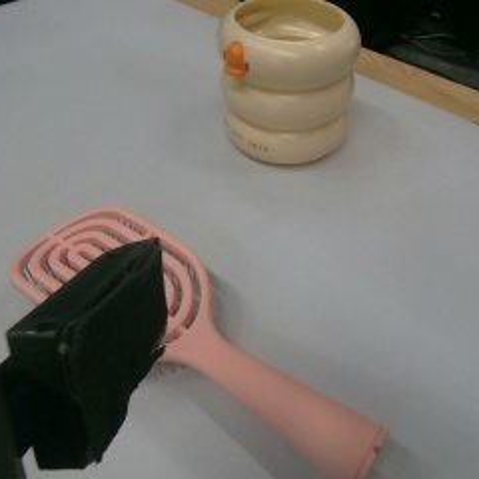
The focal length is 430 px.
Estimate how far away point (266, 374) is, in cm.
20.6
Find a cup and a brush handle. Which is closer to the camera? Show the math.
Cup: pixel (290, 80), depth ≈ 29.0 cm
Brush handle: pixel (278, 390), depth ≈ 19.9 cm
Comparison: 19.9 < 29.0
Closer: brush handle
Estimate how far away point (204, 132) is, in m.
0.373
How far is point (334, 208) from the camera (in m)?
0.320
